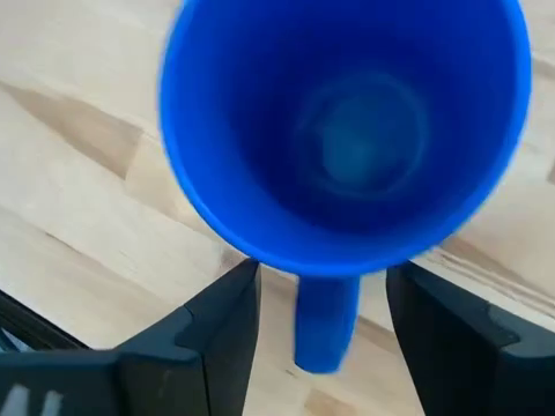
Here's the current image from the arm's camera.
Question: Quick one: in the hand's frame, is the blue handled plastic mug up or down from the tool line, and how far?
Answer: up by 1.6 inches

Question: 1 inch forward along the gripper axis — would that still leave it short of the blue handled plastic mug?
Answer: yep

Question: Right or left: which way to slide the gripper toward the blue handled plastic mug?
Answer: right

